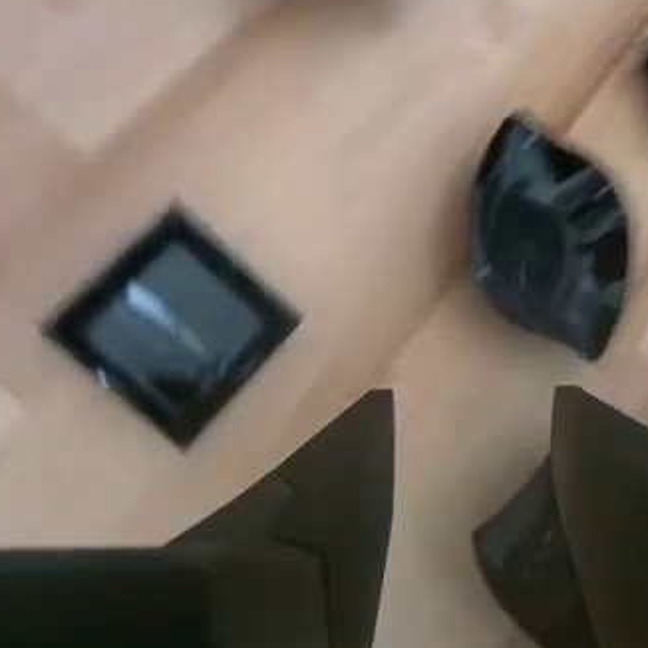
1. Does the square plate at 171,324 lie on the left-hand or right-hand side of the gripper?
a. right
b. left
b.
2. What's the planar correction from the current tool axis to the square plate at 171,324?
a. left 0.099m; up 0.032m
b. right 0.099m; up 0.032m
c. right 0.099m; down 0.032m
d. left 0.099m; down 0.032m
d.
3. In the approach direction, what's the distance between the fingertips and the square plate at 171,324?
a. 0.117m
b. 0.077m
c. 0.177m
a.
